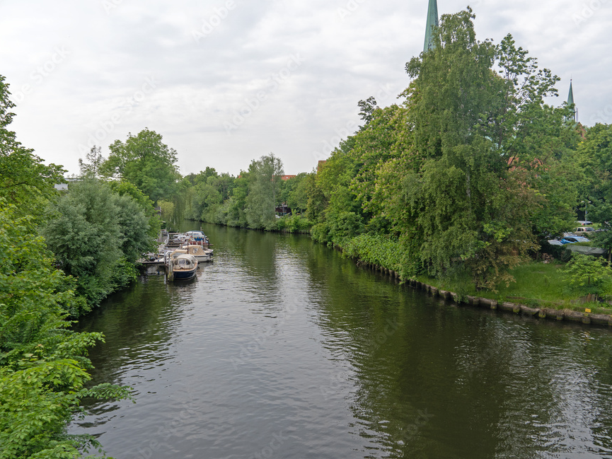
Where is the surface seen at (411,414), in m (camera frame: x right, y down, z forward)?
(3.96, 6.97, 14.61)

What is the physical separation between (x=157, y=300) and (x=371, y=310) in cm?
1687

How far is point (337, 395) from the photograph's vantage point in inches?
632

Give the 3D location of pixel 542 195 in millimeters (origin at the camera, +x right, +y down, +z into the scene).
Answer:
(17413, -2500, 28690)

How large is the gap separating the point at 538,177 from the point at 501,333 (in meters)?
12.8

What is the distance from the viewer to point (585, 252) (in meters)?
32.6

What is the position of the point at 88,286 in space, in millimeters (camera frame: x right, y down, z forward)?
(-14971, 3904, 26739)

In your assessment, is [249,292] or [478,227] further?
[249,292]

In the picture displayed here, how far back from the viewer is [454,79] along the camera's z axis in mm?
26968

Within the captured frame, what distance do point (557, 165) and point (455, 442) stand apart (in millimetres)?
25614

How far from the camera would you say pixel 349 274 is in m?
42.0

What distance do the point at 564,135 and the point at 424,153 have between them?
36.1 ft

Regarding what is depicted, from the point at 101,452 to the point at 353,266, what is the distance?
37.7 m

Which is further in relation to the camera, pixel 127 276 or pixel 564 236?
pixel 564 236

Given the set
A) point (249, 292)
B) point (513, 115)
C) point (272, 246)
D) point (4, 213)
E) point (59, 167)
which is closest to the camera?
point (4, 213)

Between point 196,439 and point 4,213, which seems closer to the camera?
point 4,213

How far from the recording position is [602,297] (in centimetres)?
2584

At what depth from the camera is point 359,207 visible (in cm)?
5702

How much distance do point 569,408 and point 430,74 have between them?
22996mm

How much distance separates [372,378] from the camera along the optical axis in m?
17.6

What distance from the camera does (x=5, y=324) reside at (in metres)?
9.63

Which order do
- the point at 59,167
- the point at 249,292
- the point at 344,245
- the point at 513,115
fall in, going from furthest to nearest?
the point at 344,245, the point at 249,292, the point at 513,115, the point at 59,167

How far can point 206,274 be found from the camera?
4144 centimetres
